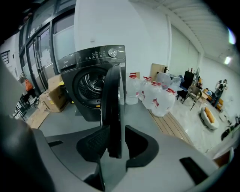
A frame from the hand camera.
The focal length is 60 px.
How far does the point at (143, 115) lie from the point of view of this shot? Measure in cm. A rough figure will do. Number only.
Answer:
80
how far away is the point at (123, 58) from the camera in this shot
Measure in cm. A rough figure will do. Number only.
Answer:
38
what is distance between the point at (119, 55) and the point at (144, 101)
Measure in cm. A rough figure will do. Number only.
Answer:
85
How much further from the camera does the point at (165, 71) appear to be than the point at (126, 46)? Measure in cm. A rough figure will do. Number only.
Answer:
30
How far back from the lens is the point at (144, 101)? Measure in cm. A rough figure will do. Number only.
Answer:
97
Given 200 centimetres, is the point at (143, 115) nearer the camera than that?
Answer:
yes
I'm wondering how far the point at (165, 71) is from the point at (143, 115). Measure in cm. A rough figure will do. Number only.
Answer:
137
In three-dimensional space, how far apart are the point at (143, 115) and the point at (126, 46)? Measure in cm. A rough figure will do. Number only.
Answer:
131
